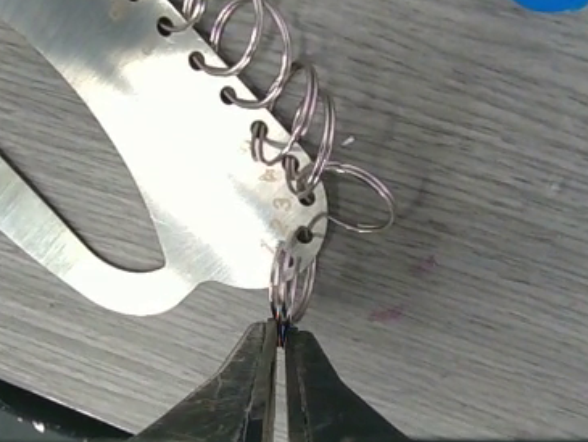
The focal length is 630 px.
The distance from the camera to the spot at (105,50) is 15 centimeters.
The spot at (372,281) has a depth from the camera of 15 centimeters.
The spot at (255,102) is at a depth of 14 centimeters.
